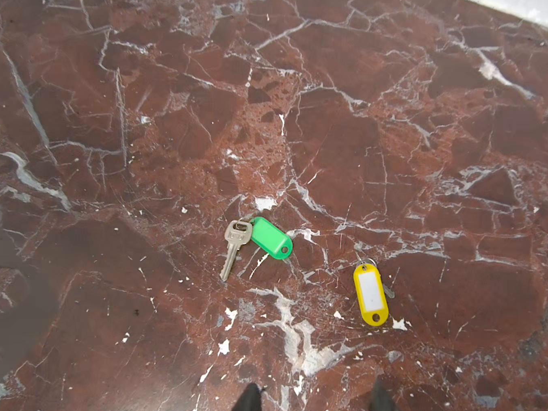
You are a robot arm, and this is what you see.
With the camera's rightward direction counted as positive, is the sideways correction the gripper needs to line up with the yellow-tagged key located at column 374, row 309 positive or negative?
positive
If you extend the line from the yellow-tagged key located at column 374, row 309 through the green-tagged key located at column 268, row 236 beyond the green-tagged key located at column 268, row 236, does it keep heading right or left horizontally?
left
